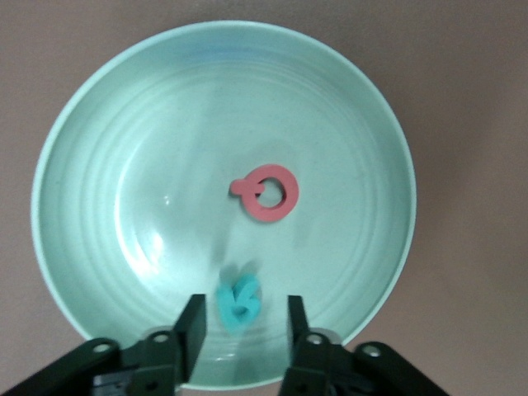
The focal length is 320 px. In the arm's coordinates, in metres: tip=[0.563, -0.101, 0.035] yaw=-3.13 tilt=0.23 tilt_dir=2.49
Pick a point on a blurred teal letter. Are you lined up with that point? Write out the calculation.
Blurred teal letter: at (237, 301)
Going straight down, the gripper lands at: (240, 292)
Offset right in the picture ≈ -0.002 m
Offset up in the picture ≈ -0.005 m
Picture right, in the arm's axes = (cos(yaw), sin(yaw)) = (cos(-3.13), sin(-3.13)) = (-1.000, -0.012)
Picture up, in the arm's axes = (-sin(yaw), cos(yaw)) = (0.012, -1.000)
Move = offset right × picture right + offset up × picture up = -0.002 × (-1.000, -0.012) + (-0.005) × (0.012, -1.000) = (0.002, 0.005) m
New position = tip + move = (0.563, -0.101) + (0.002, 0.005) = (0.565, -0.096) m
Distance to move = √(0.002² + 0.005²) = 0.005 m
Lined up (within 0.02 m)? 0.005 < 0.02, so yes
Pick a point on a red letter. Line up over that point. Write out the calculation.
Red letter: at (269, 191)
Going straight down, the gripper lands at: (240, 292)
Offset right in the picture ≈ 0.021 m
Offset up in the picture ≈ 0.060 m
Picture right, in the arm's axes = (cos(yaw), sin(yaw)) = (cos(-3.13), sin(-3.13)) = (-1.000, -0.012)
Picture up, in the arm's axes = (-sin(yaw), cos(yaw)) = (0.012, -1.000)
Move = offset right × picture right + offset up × picture up = 0.021 × (-1.000, -0.012) + 0.060 × (0.012, -1.000) = (-0.020, -0.060) m
New position = tip + move = (0.563, -0.101) + (-0.020, -0.060) = (0.543, -0.161) m
Distance to move = √((-0.020)² + (-0.060)²) = 0.063 m
Already lined up (within 0.02 m)? 0.063 ≥ 0.02, so no
